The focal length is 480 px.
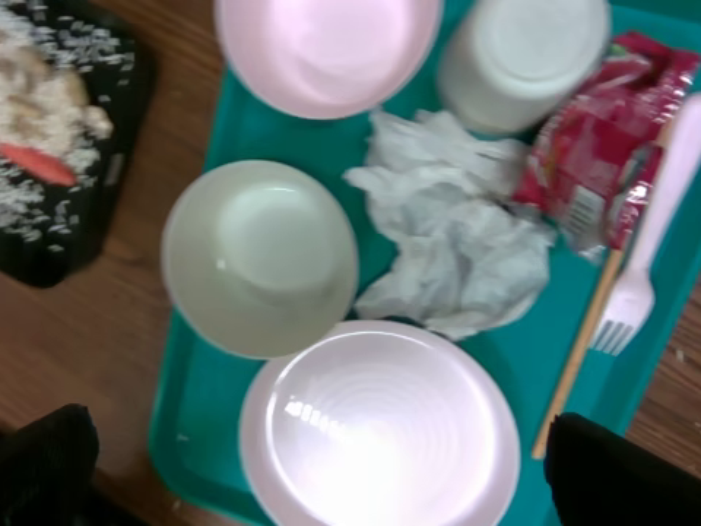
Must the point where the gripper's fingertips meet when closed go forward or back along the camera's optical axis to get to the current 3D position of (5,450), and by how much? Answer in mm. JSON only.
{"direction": "back", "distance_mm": 27}

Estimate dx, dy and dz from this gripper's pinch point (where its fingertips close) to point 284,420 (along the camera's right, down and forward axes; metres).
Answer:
(-0.042, 0.080, 0.246)

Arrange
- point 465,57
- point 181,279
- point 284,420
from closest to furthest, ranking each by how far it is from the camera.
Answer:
point 465,57 → point 181,279 → point 284,420

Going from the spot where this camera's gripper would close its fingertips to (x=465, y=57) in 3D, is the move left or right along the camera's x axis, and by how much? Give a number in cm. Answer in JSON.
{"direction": "right", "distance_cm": 5.9}

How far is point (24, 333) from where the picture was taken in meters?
0.362

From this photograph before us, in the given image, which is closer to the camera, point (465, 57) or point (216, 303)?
point (465, 57)

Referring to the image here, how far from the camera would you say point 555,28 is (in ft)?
0.669

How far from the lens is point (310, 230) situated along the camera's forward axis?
1.011 ft

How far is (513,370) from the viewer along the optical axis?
0.319 m

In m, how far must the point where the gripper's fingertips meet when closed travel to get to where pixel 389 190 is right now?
0.191

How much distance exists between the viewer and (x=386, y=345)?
317 mm

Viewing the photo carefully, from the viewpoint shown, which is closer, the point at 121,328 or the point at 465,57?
the point at 465,57

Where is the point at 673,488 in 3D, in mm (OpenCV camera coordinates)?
(44, 31, 67)

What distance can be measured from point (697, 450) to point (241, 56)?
375 mm

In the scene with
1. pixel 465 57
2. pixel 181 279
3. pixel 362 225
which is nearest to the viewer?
pixel 465 57

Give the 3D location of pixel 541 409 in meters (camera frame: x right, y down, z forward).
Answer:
(0.126, 0.098, 0.321)

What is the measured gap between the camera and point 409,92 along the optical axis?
29.6 cm

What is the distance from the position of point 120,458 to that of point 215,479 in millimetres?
83

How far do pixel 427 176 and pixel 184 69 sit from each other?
0.180m

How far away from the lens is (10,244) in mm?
343

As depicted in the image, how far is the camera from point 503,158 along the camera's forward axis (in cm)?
26.9

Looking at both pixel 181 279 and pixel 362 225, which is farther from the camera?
pixel 362 225

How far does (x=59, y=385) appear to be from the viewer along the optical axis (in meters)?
0.367

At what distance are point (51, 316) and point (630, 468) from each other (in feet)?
1.299

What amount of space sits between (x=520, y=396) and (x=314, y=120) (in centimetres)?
22.7

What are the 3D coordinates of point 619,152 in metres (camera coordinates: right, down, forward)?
(0.153, -0.063, 0.277)

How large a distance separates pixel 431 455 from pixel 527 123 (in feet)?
0.738
